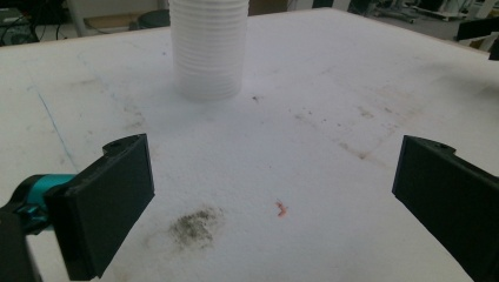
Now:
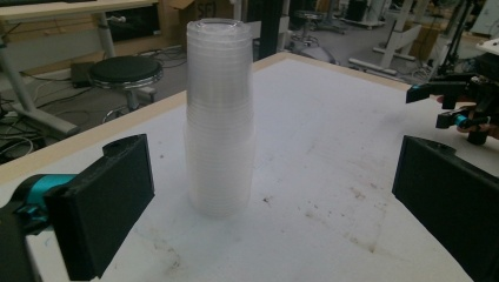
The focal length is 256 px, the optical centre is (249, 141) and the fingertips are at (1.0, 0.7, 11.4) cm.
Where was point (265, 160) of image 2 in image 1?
[268, 71]
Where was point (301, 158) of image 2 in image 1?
[311, 76]
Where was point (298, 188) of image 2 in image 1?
[296, 96]
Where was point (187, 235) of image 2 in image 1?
[160, 107]
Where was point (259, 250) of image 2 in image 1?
[229, 131]
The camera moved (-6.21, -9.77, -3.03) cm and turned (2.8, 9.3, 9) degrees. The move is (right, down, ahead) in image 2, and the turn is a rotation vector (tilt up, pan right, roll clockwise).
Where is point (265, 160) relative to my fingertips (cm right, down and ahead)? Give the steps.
In image 1: (268, 71)
Lens distortion: small
Corrected for the turn = (268, 71) rotated by (-2.8, -9.3, -9) degrees = (216, 85)
Parallax in y = 85 - 160 = -75 px
Pixels from centre = 85 - 141 = -56 px
Depth = (focal length × move down - pixels from centre × move ahead) / parallax = (256 × (-9.77) - (-56) × (-3.03)) / (-75) = (-2501.12 - 169.68) / (-75) = -2670.8 / (-75) = 35.6 cm
Right of the camera = (x - centre x) × depth / focal length = (265 - 249) × 35.6 / 256 = 2.2 cm
Down from the camera = (y - centre y) × depth / focal length = (160 - 141) × 35.6 / 256 = 2.6 cm
From the fingertips = (right, down, depth) - fingertips = (2.2, 2.6, 35.6) - (1.0, 0.7, 11.4) = (1.2, 1.9, 24.2) cm
Between the fingers? no
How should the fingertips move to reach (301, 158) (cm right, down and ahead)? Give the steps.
In image 1: (311, 76)
Lens distortion: small
Corrected for the turn = (311, 76) rotated by (-2.8, -9.3, -9) degrees = (259, 85)
Parallax in y = 85 - 158 = -73 px
Pixels from centre = 85 - 141 = -56 px
Depth = (focal length × move down - pixels from centre × move ahead) / parallax = (256 × (-9.77) - (-56) × (-3.03)) / (-73) = (-2501.12 - 169.68) / (-73) = -2670.8 / (-73) = 36.6 cm
Right of the camera = (x - centre x) × depth / focal length = (301 - 249) × 36.6 / 256 = 7.4 cm
Down from the camera = (y - centre y) × depth / focal length = (158 - 141) × 36.6 / 256 = 2.4 cm
From the fingertips = (right, down, depth) - fingertips = (7.4, 2.4, 36.6) - (1.0, 0.7, 11.4) = (6.4, 1.7, 25.2) cm
Between the fingers? no
